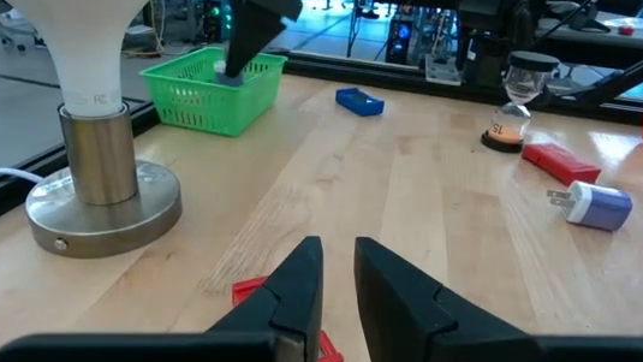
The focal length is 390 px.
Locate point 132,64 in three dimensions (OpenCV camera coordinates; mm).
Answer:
(-1644, -1017, 3293)

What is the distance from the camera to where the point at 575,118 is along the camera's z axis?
21.91 inches

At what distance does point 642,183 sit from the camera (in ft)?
1.292

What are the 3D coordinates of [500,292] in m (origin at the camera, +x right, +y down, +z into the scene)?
(0.109, 0.068, 0.243)

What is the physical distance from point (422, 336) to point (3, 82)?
12.211ft

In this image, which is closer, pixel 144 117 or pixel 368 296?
pixel 368 296

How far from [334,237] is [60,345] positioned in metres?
0.243

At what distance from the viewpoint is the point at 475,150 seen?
0.427 metres

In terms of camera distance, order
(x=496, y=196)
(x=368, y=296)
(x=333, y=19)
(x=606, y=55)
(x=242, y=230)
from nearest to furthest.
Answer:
(x=368, y=296) → (x=242, y=230) → (x=496, y=196) → (x=606, y=55) → (x=333, y=19)

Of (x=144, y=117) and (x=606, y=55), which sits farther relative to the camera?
(x=606, y=55)

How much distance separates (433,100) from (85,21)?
47.6 cm

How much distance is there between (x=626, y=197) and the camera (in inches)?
11.90

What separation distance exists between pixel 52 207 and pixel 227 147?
17.2 cm

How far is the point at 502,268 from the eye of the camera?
262mm

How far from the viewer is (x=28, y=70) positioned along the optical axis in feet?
10.121

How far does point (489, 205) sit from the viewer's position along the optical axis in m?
0.332

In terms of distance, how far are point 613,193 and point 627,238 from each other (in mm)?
37

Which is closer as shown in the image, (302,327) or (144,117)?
(302,327)

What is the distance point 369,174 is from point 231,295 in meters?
0.183

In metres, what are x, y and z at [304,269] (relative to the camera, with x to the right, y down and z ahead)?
(-0.004, 0.019, 0.083)

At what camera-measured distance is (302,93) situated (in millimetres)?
547

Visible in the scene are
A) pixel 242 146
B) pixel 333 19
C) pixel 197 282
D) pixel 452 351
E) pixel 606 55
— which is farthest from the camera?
pixel 333 19

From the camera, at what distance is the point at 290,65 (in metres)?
0.628
